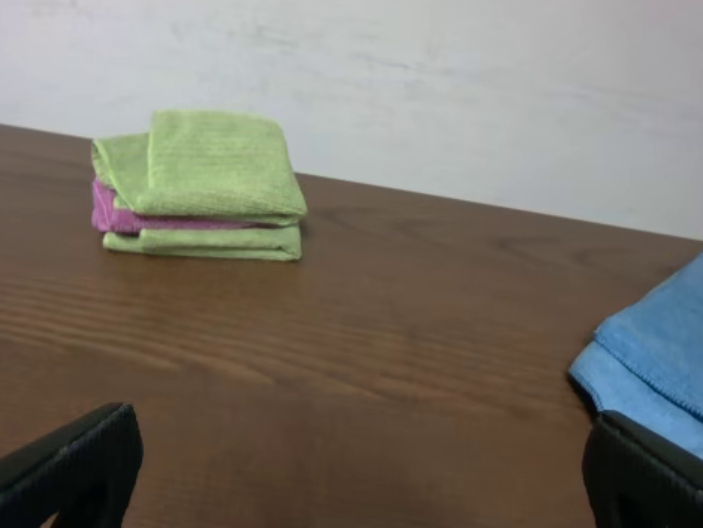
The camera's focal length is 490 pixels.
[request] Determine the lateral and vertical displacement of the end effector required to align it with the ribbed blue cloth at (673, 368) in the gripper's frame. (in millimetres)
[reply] 242 millimetres right and 166 millimetres down
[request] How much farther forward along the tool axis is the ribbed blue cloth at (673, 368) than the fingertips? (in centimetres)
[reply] 22.6 centimetres
